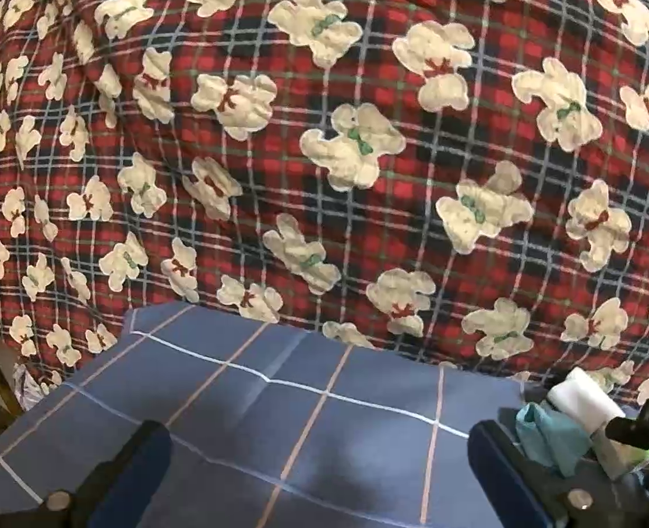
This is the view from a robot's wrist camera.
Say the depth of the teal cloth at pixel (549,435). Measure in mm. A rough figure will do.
Maybe 213 mm.
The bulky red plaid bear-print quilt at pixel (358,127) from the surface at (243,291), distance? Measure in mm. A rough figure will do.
The distance is about 207 mm.
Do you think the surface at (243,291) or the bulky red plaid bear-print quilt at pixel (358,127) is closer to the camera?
the bulky red plaid bear-print quilt at pixel (358,127)
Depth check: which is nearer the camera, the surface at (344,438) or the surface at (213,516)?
Should be the surface at (213,516).
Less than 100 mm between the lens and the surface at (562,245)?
no
